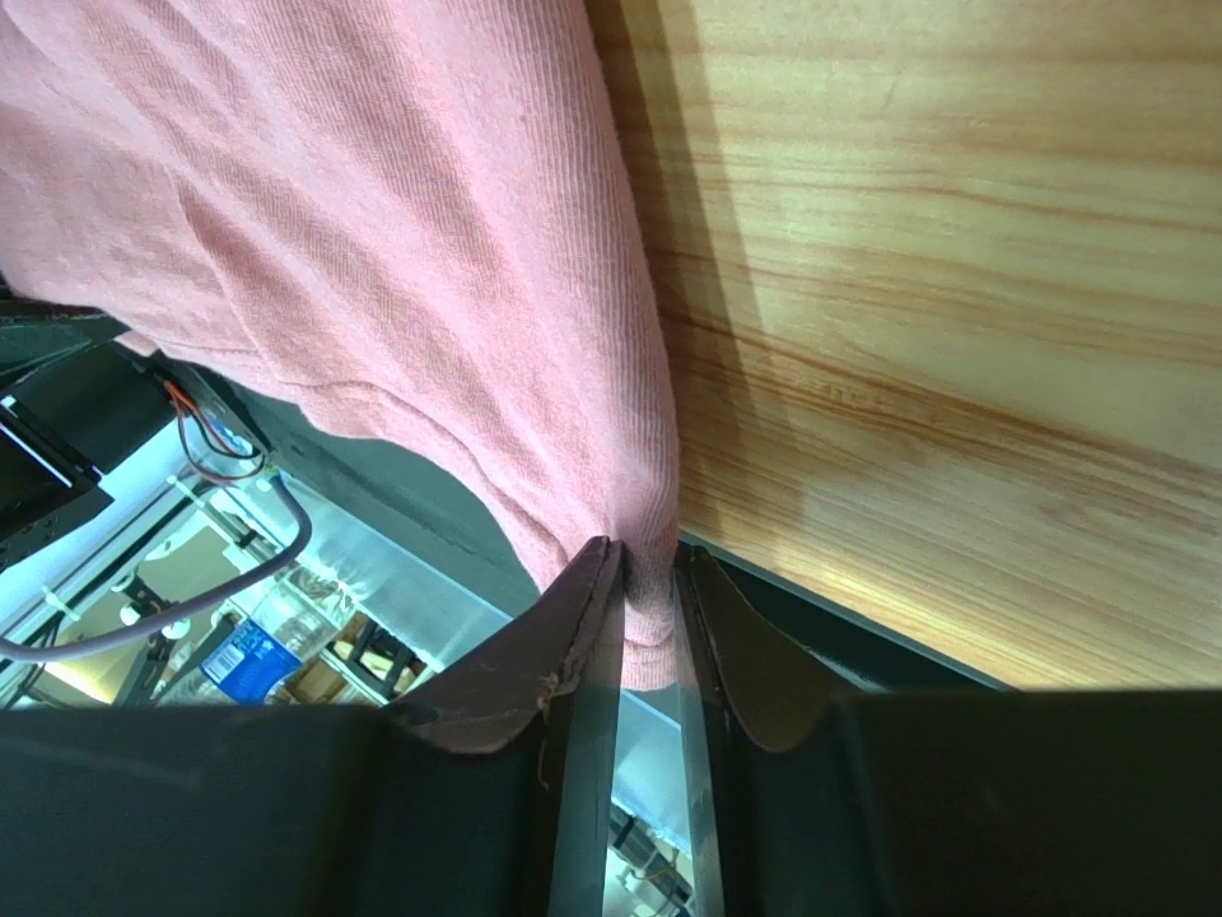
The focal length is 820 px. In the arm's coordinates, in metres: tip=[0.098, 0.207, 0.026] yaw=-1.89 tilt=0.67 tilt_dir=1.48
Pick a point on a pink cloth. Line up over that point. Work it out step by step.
Pink cloth: at (309, 180)
Spot straight below the gripper: (644, 550)
Offset right in the picture ≈ -0.077 m
Offset up in the picture ≈ 0.042 m
Picture right, in the arm's axes = (cos(yaw), sin(yaw)) = (cos(-1.89), sin(-1.89)) = (-0.314, -0.949)
Picture up, in the arm's axes = (-sin(yaw), cos(yaw)) = (0.949, -0.314)
Move = offset right × picture right + offset up × picture up = -0.077 × (-0.314, -0.949) + 0.042 × (0.949, -0.314) = (0.064, 0.060) m
Goal = tip + move = (0.098, 0.207) + (0.064, 0.060) = (0.162, 0.267) m
Distance to move = √(0.064² + 0.060²) = 0.088 m
Lined up before the move (within 0.02 m)? 0.088 ≥ 0.02, so no
